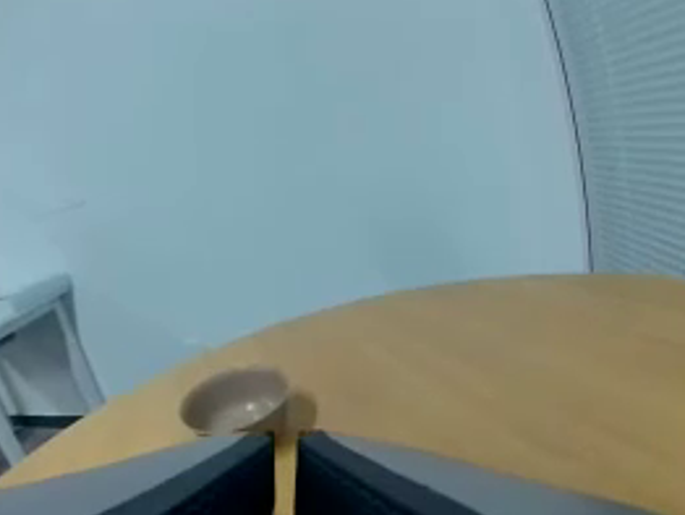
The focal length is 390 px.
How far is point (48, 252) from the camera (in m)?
1.528
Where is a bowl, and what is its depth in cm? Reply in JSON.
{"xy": [247, 396], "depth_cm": 40.7}
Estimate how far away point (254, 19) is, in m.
1.205
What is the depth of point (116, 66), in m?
1.321
